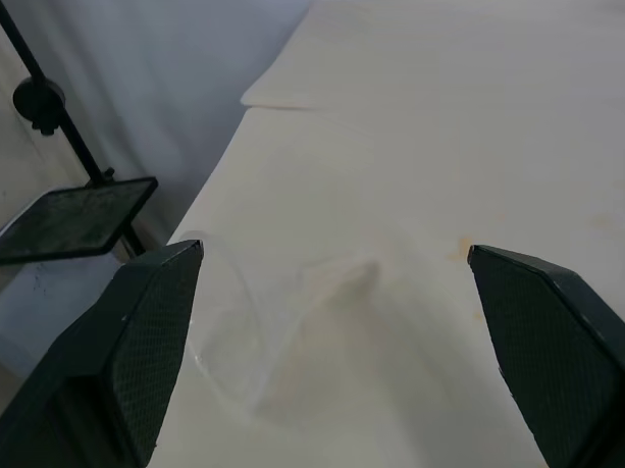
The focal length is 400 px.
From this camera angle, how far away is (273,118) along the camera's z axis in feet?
1.303

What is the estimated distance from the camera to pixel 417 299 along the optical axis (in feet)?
0.608

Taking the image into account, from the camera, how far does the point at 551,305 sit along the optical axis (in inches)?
2.84

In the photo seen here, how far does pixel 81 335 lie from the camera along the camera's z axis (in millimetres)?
61

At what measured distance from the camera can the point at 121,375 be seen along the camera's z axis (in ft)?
0.198

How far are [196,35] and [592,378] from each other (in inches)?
34.95

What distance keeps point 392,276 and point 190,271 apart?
0.126m

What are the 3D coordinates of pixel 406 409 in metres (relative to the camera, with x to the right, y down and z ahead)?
(0.034, 0.064, 0.145)

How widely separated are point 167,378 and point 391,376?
0.103 metres

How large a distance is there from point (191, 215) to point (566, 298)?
0.243m

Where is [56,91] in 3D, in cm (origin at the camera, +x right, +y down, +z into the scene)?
(-50.3, -28.2, 77.4)

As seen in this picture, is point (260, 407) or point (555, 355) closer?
point (555, 355)

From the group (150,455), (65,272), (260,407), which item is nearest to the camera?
(150,455)

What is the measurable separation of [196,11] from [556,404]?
0.889m

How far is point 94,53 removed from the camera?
818 mm

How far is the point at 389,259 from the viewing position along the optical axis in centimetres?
20.9

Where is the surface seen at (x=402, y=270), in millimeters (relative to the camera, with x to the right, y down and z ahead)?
(45, 18, 201)

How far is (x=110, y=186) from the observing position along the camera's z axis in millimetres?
789

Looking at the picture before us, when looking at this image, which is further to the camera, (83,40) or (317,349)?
(83,40)

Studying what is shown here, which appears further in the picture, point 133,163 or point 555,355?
point 133,163

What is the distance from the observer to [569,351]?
67mm

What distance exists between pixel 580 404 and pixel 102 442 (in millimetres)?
76

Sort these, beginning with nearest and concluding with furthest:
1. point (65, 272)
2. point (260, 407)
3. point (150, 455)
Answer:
point (150, 455), point (260, 407), point (65, 272)
